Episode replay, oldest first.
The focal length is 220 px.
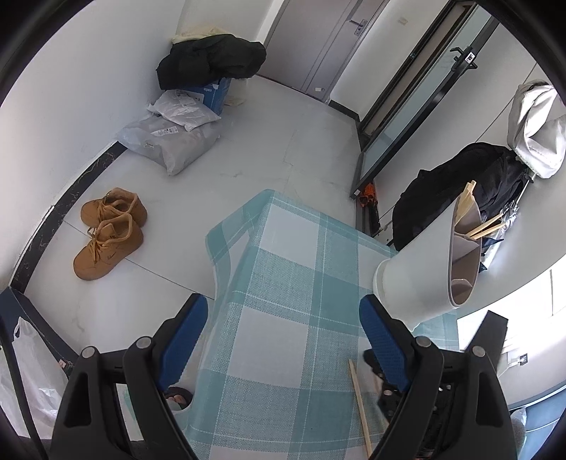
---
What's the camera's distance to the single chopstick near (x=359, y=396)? 19.2 cm
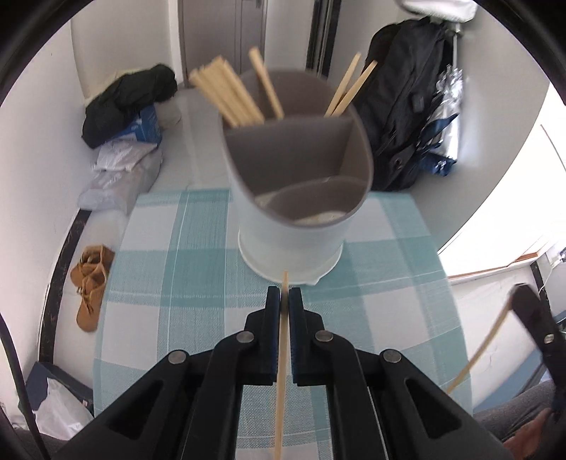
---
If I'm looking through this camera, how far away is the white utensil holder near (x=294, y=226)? 14.0 cm
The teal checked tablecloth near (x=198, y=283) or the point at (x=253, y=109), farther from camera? the teal checked tablecloth near (x=198, y=283)
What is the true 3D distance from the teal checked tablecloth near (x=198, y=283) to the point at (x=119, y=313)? 10.4 cm
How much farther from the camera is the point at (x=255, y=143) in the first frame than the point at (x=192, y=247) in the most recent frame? 82.8 cm
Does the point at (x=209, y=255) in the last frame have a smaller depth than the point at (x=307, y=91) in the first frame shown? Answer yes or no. yes
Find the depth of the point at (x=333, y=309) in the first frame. 24.4 cm
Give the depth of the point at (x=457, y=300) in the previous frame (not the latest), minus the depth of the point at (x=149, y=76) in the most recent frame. -43.5 cm
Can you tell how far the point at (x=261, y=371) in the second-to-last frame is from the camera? 17.7 cm
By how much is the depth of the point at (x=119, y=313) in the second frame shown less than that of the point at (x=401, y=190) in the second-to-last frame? 71.2 cm
